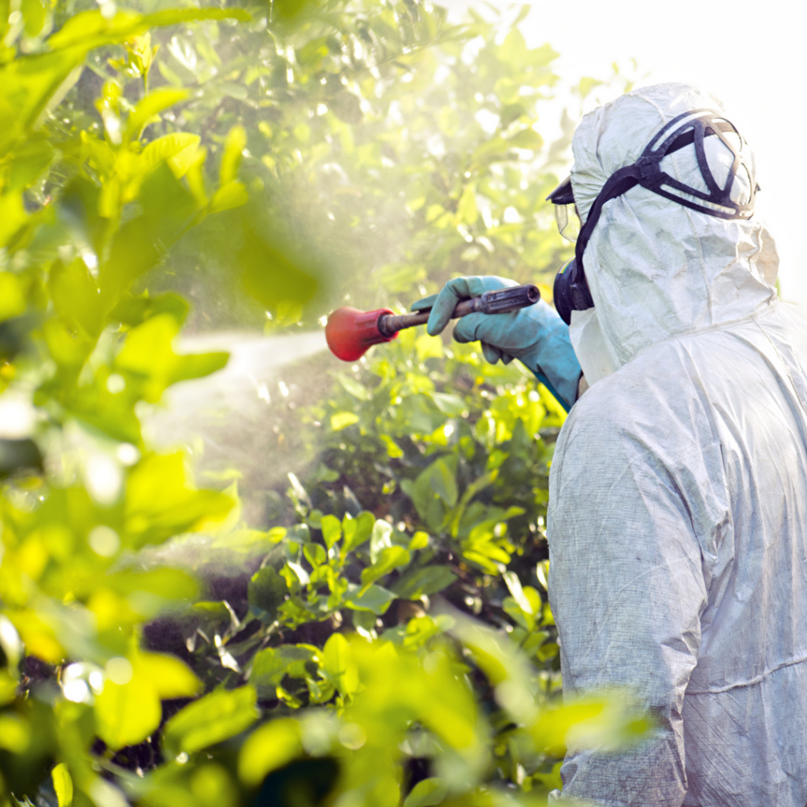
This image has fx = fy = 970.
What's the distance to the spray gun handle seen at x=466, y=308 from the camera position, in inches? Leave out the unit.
49.5
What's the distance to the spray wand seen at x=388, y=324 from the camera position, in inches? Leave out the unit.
48.7
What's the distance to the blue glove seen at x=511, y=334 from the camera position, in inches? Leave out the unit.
51.6
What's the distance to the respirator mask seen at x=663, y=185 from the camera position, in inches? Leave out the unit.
39.5
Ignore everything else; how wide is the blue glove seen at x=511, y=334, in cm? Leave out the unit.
10.8
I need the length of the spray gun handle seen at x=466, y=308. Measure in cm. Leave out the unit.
20.5
